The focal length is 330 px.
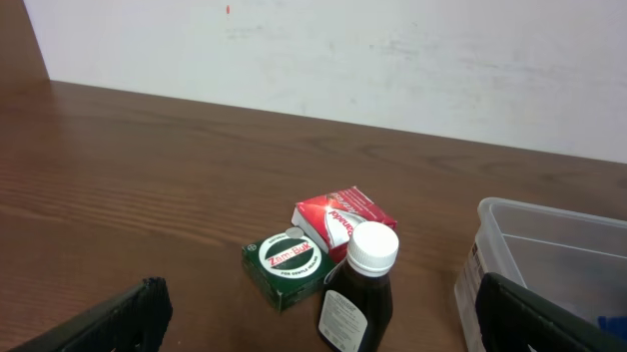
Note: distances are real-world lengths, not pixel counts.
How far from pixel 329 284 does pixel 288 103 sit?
1.387 ft

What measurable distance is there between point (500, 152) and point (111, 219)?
61.2 cm

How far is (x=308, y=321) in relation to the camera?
26.7 cm

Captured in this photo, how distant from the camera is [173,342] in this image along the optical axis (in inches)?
9.46

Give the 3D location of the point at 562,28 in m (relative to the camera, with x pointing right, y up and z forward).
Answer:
(0.378, 0.225, 0.485)

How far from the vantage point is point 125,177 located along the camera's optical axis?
0.400 meters

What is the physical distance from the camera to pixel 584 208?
0.462 m

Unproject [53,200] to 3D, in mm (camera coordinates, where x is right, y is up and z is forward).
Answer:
(-283, -27, 351)

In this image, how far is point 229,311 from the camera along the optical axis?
26.7 centimetres

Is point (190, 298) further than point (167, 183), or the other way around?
point (167, 183)

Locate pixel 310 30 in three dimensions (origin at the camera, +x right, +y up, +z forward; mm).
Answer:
(-6, 235, 521)

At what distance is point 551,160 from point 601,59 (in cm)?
17.7

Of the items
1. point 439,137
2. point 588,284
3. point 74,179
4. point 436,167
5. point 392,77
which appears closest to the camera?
point 588,284

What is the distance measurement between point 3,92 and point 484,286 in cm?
75.1

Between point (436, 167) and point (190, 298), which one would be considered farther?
point (436, 167)

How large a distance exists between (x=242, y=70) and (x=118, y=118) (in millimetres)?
218

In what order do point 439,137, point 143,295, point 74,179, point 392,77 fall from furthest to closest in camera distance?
point 439,137, point 392,77, point 74,179, point 143,295

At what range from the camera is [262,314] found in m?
0.268

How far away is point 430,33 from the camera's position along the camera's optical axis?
0.506m

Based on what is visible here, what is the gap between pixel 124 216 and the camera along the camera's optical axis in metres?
0.343

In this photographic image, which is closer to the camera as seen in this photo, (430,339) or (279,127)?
(430,339)

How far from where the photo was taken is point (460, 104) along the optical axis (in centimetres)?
56.1

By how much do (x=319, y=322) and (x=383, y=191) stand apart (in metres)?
0.227
